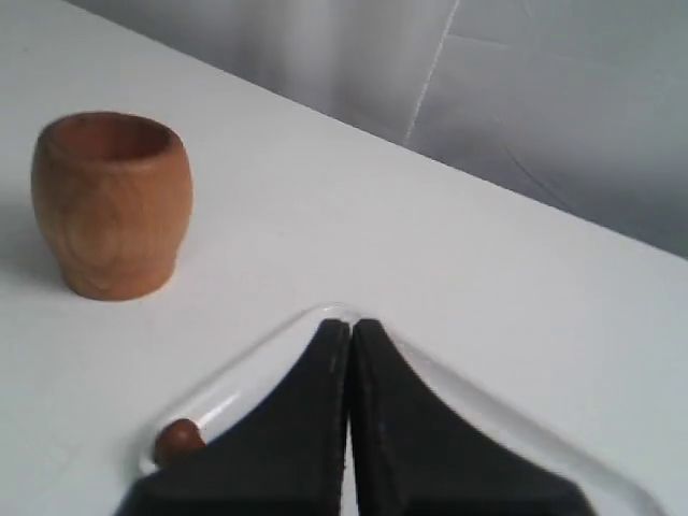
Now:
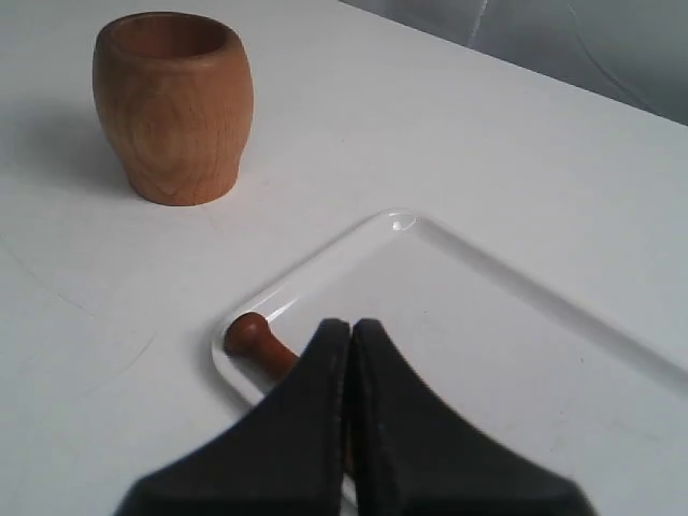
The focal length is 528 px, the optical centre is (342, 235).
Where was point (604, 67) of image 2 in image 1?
[526, 168]
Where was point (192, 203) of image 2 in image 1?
[126, 298]
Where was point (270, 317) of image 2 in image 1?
[199, 420]
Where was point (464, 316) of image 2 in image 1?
hidden
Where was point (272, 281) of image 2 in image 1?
[204, 380]
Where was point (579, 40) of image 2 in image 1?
[503, 143]
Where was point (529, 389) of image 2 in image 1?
hidden
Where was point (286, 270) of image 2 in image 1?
[219, 368]
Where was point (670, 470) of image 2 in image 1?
out of view
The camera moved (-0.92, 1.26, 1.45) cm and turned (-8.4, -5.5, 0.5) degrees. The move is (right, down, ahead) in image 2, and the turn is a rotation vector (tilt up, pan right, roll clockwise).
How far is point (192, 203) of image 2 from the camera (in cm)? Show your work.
Same point in image 1: (126, 298)
Lens distortion: small
With the camera's turn undone = (126, 298) rotated by (8.4, 5.5, -0.5) degrees = (185, 221)
Disparity in y = 221 − 203 = 18 px
Pixels from centre = 221 − 235 = -14 px
Depth = (focal length × move down − pixels from centre × move ahead) / disparity = (528 × 1.26 − (-14) × 1.45) / 18 = (665.28 − (-20.3)) / 18 = 685.58 / 18 = 38.1 cm
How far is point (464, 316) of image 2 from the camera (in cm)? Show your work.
Same point in image 1: hidden, so can't triangulate
Estimated depth ≈ 34.0 cm
